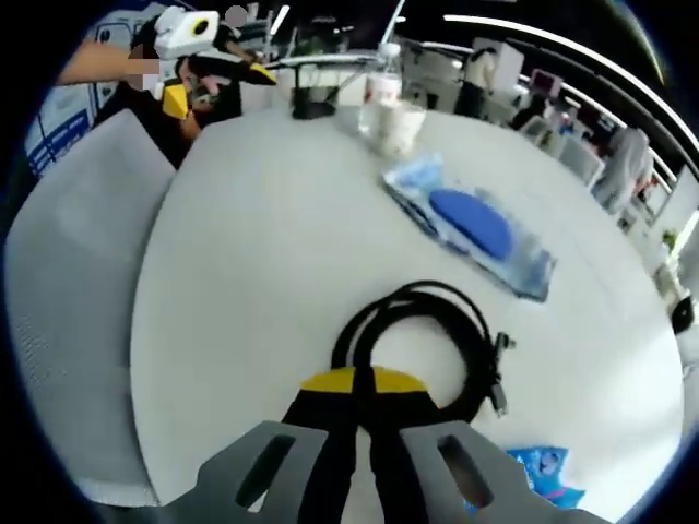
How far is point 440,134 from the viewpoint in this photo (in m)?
0.44

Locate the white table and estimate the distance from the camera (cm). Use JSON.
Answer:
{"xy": [251, 251], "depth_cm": 18.2}

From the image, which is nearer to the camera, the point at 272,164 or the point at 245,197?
the point at 245,197

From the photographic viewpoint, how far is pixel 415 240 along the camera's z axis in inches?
8.30

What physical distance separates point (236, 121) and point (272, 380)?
21.89 inches

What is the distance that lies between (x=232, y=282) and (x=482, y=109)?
3.77m

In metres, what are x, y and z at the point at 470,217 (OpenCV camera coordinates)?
(0.118, -0.052, 0.227)

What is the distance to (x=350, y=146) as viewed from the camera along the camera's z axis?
0.33 m

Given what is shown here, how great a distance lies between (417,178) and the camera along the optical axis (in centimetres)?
26.2

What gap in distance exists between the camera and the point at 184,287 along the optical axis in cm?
15.1

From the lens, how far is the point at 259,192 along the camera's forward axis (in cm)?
23.3

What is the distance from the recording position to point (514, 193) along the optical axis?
1.038ft

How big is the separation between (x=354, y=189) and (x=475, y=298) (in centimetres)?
17.1

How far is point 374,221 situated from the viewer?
0.22 meters

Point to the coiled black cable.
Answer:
(421, 344)

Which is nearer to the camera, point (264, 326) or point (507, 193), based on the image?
point (264, 326)

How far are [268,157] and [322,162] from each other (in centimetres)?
8.3

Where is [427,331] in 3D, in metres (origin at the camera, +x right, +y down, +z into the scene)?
(0.048, 0.047, 0.156)

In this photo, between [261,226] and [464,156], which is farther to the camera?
[464,156]
